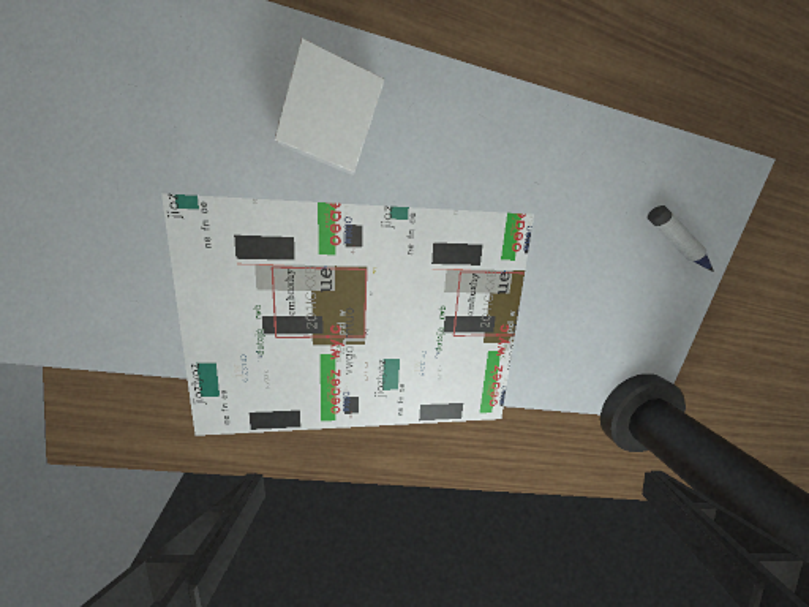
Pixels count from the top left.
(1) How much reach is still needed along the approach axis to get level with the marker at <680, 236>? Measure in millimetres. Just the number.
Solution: 250
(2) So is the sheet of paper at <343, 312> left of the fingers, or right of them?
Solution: left
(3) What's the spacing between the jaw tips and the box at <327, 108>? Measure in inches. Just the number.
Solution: 8.8
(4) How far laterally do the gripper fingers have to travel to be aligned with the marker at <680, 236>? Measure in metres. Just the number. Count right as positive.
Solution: 0.238
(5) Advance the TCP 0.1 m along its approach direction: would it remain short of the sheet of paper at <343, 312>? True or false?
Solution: True
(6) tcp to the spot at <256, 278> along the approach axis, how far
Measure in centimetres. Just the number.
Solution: 20.1
